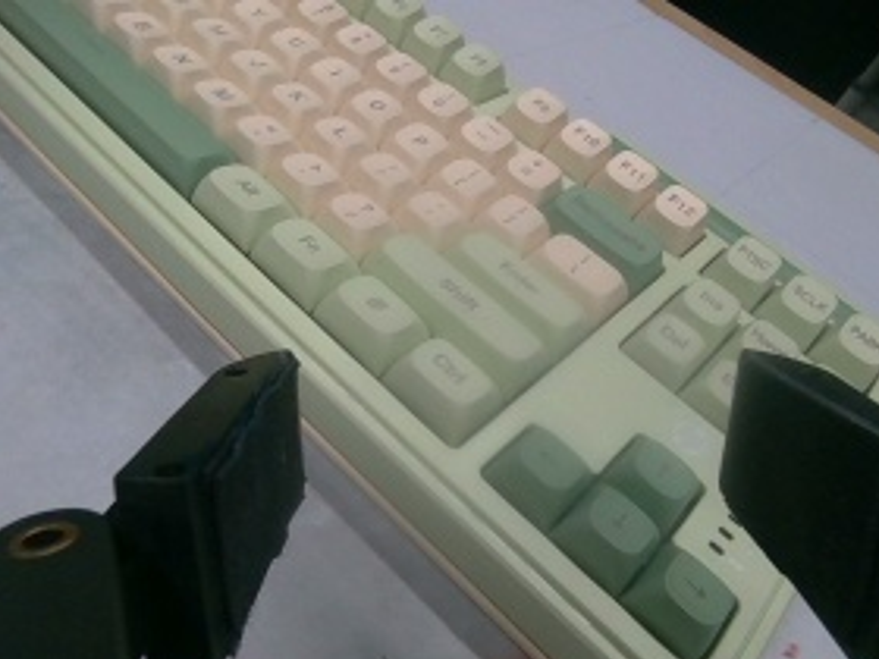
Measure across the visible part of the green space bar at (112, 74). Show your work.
True size ≈ 1.7 cm
Opposite edges: (87, 102), (128, 58)
Size in pixels = √((128 − 87)² + (102 − 58)²) = 60 px
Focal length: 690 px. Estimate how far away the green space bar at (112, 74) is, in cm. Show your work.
Distance from the camera = focal length × true size ÷ size in pixels = 690 × 1.7 ÷ 60 = 19.6 cm
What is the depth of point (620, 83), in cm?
34.6
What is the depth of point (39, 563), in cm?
6.3
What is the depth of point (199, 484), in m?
0.068
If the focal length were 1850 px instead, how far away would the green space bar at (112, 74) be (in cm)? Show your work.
Distance from the camera = focal length × true size ÷ size in pixels = 1850 × 1.7 ÷ 60 = 52.4 cm
